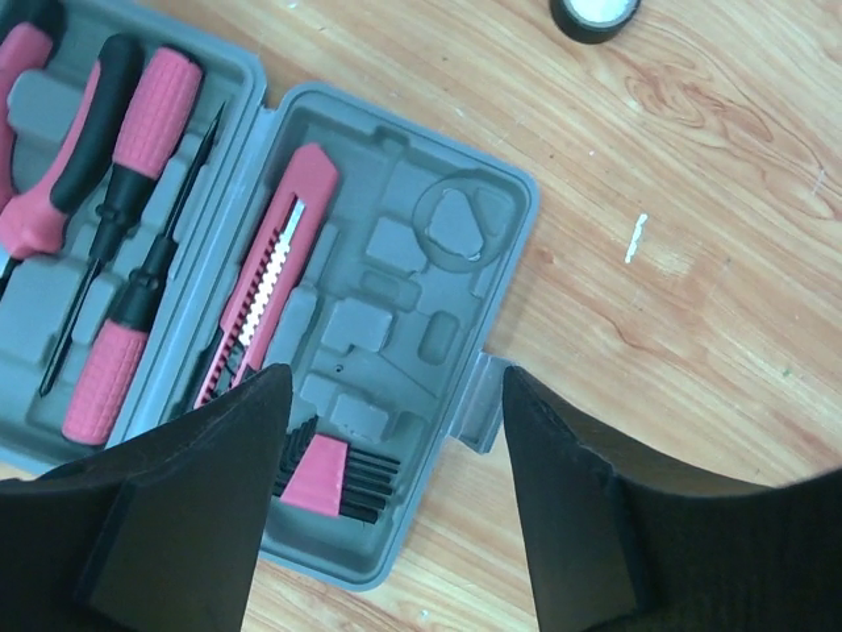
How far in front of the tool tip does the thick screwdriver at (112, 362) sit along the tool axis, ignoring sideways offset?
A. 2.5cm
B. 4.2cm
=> B
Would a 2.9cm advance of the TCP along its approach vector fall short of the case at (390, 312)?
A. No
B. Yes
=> B
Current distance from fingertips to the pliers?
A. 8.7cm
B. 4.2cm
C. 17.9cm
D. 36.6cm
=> C
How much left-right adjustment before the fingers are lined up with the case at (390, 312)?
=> left 0.6cm
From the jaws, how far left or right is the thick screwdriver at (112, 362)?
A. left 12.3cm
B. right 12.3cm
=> A
